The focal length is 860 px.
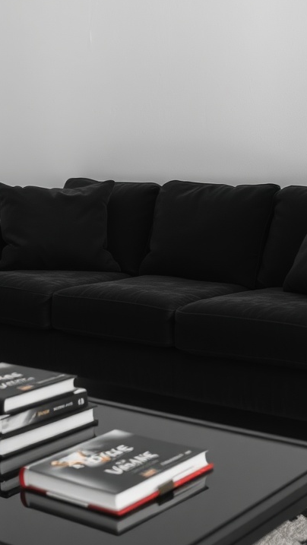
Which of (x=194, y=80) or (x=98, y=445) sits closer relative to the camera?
(x=98, y=445)

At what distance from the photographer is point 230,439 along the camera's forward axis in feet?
6.21

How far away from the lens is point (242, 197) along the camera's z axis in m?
3.69

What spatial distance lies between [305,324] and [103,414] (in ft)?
3.20

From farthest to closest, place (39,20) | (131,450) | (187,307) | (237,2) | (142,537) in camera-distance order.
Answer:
(39,20) > (237,2) > (187,307) > (131,450) > (142,537)

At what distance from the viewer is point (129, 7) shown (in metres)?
4.35

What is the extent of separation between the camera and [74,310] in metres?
3.38

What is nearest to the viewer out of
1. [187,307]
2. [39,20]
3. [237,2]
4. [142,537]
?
[142,537]

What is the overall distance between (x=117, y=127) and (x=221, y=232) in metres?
1.12

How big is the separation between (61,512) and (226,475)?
0.36m

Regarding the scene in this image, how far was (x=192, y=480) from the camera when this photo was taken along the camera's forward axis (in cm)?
164

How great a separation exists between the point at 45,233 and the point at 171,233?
2.00 ft

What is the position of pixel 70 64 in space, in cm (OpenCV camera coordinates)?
(-45, -113, 461)

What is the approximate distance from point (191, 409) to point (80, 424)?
1.47m

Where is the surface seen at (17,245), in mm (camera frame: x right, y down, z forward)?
(-632, -127, 3987)

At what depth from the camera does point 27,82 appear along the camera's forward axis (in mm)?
4801

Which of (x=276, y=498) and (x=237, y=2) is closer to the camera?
(x=276, y=498)

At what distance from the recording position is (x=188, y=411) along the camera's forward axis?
331 centimetres

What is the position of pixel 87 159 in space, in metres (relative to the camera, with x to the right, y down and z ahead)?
(-0.35, -0.61, 4.62)

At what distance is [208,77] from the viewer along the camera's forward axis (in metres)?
4.13

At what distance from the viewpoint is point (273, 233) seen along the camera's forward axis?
3.59m

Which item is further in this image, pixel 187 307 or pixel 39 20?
pixel 39 20

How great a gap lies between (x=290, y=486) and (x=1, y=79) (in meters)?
3.80
